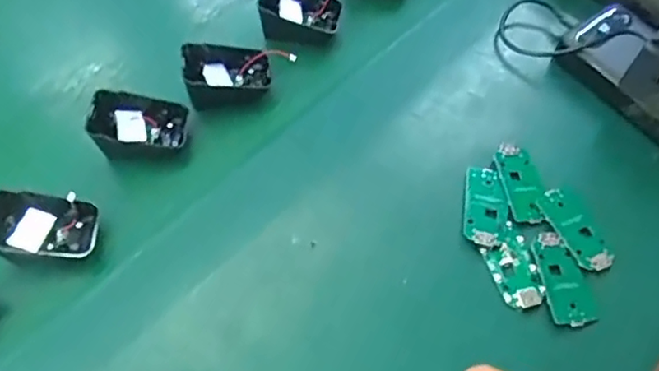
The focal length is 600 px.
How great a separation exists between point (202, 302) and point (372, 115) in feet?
0.639

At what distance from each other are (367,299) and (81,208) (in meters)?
0.203

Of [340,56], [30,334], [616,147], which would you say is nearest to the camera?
[30,334]

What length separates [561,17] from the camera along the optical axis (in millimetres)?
514

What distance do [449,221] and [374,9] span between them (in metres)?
0.227

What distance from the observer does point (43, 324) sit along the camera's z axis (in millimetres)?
398

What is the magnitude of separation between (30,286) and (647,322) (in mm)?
412

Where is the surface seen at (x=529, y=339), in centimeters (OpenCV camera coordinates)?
(13.0, 10.0, 38.8)

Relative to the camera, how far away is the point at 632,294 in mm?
394

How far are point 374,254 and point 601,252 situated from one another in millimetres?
157

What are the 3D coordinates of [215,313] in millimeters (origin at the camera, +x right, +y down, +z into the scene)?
(-74, 83, 391)

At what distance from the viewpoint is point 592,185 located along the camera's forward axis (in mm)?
440

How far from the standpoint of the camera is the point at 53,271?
1.379ft

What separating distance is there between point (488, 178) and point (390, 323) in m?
0.129

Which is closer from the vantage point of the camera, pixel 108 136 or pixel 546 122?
pixel 108 136

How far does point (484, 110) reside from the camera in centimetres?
47.5

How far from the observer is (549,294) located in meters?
0.396

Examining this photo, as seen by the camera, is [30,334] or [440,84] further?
[440,84]

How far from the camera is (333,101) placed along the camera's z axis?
1.592 ft

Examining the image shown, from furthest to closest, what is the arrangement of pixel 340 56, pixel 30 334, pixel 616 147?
pixel 340 56, pixel 616 147, pixel 30 334

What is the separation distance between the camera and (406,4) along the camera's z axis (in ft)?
1.803

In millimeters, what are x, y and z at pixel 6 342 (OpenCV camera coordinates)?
(-212, 103, 394)
